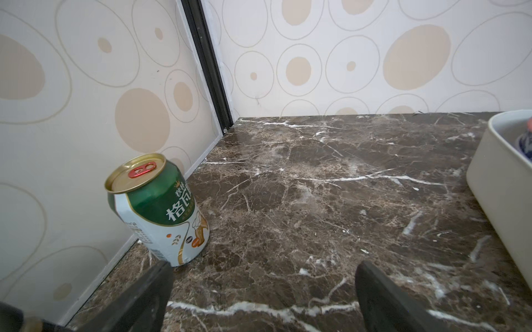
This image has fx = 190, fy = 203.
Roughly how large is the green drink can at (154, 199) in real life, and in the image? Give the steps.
True span: about 12.0 cm
Edge pixels: (122, 164), (201, 250)
Apparent span = sqrt((201 - 122)^2 + (250 - 164)^2) = 117 px
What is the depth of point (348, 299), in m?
0.17
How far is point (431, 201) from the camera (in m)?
0.23
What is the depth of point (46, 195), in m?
0.22
